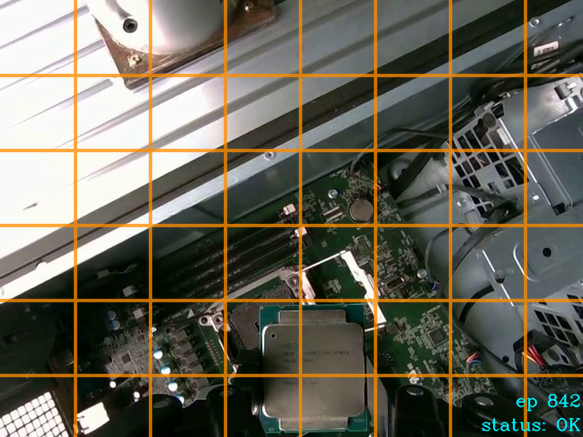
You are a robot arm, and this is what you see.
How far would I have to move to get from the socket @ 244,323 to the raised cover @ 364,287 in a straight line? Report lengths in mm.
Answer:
Around 105mm.
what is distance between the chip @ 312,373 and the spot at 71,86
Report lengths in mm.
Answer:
Around 350mm.
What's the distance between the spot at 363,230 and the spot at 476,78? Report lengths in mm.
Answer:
Around 140mm.
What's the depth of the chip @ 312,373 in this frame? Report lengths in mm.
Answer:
Around 149mm.
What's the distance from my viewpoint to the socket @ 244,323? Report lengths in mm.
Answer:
Around 301mm.
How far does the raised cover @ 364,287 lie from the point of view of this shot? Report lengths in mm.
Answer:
Around 303mm.
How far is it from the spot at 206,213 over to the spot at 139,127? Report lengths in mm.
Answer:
Around 153mm.
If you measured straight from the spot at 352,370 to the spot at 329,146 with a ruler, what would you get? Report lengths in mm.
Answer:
Around 131mm.
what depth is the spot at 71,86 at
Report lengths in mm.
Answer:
Around 341mm.
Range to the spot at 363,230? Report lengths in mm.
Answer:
Around 308mm.
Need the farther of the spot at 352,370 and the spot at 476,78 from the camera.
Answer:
The spot at 476,78.
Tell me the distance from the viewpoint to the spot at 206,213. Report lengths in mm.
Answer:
Around 243mm.
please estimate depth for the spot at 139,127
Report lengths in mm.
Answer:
Around 337mm.
